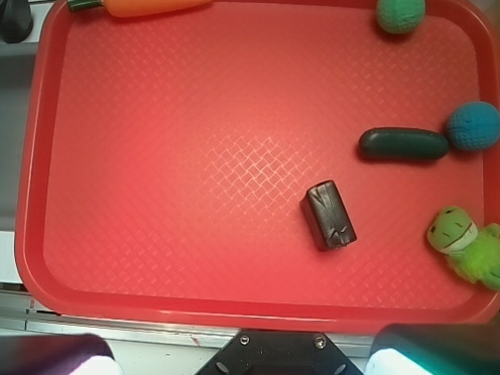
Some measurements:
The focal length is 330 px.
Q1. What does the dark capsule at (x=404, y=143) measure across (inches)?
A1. That'd be about 1.0 inches.

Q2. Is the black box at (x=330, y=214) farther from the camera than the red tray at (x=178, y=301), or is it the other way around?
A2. It's the red tray.

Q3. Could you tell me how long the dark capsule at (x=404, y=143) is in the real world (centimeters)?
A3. I'd guess 7.1 centimeters.

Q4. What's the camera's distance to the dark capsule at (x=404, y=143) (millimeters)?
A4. 250 millimeters, roughly.

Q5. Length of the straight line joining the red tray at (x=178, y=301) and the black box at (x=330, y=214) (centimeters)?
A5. ~13.6 centimeters

